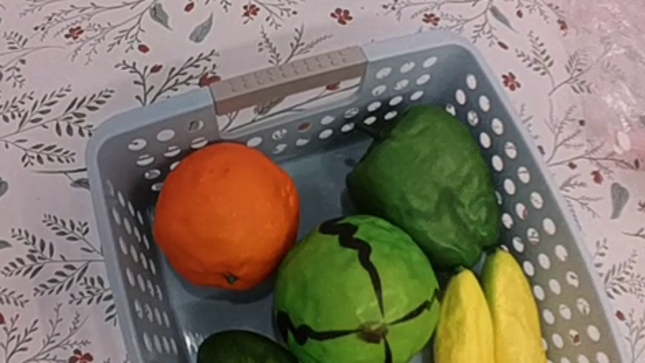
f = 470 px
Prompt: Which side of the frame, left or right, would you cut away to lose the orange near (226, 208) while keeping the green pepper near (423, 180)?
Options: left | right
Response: left

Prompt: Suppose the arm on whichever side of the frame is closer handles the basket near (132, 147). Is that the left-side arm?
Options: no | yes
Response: yes

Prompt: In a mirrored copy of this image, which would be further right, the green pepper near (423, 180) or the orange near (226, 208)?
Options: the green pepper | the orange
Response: the orange

